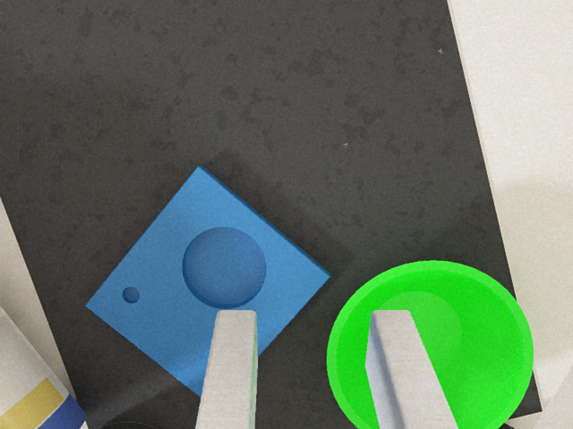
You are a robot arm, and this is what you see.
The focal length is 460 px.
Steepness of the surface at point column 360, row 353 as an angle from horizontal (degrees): 52
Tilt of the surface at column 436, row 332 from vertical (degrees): 90
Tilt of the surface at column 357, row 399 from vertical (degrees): 31
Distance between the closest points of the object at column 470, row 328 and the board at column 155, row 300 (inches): 0.7
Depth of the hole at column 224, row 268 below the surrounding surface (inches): 0.3
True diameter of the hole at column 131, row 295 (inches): 0.4
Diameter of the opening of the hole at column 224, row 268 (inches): 1.7
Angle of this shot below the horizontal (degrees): 81
